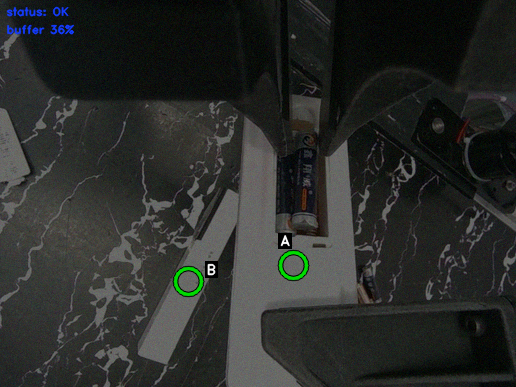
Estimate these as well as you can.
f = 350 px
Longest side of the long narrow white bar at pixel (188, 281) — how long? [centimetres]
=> 15.0 cm
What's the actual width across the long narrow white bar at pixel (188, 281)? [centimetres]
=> 2.7 cm
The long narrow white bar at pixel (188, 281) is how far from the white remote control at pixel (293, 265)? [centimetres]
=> 18.8 cm
